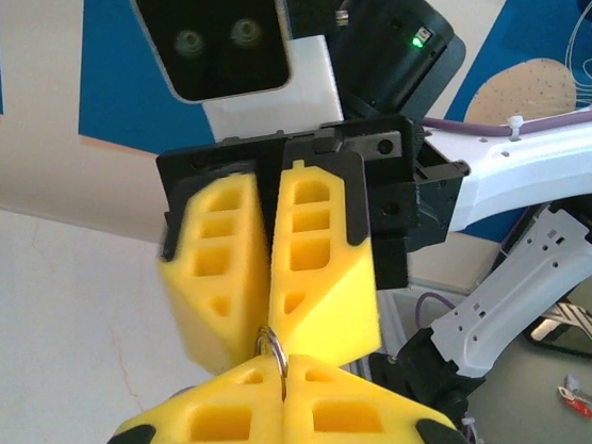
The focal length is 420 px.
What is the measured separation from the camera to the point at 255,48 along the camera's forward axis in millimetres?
128

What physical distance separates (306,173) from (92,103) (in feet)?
1.970

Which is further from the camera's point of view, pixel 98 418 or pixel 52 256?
pixel 52 256

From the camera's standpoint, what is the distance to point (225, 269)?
0.370 ft

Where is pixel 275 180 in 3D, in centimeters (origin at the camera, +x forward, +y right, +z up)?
(15.5, -0.8, 1.5)

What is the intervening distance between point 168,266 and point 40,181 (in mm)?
701

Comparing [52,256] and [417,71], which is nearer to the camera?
[417,71]

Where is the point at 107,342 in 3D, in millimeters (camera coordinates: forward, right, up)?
(513, -237, -151)

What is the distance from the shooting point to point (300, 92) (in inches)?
5.91

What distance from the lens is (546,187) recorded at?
1.036ft

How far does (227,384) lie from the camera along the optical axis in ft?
0.251

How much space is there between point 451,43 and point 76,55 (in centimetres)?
55.0

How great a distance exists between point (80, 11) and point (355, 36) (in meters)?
0.503

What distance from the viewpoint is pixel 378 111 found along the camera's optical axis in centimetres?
21.6

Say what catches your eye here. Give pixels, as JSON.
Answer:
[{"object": "keyring", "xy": [276, 352]}]

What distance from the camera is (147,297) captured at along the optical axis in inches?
23.26

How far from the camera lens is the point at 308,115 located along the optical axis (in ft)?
0.518

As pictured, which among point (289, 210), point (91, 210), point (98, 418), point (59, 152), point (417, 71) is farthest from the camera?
point (91, 210)
